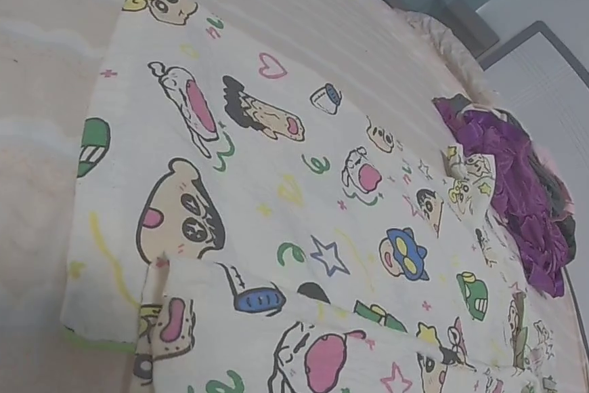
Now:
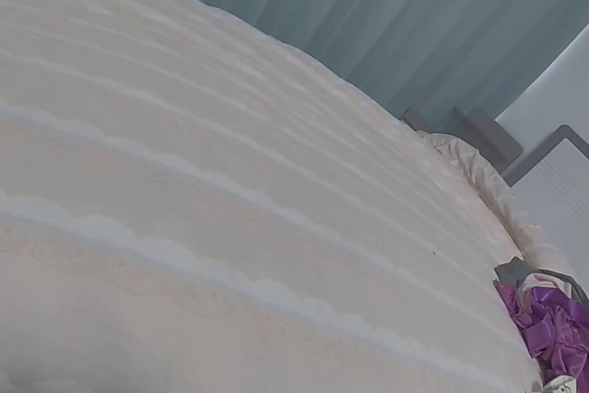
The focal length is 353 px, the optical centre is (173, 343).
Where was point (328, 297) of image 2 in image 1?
[268, 23]
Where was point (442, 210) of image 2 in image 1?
[390, 46]
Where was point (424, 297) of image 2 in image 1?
[347, 58]
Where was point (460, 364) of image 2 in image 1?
[374, 95]
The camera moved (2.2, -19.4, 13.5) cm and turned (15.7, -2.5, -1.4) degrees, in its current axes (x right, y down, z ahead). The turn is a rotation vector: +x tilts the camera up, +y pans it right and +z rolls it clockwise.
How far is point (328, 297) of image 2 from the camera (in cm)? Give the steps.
Same point in image 1: (268, 23)
Lens distortion: too large to triangulate
Estimated depth: about 18.8 cm
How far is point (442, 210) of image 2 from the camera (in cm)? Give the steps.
Same point in image 1: (390, 46)
Lens distortion: too large to triangulate
Estimated depth: about 45.1 cm
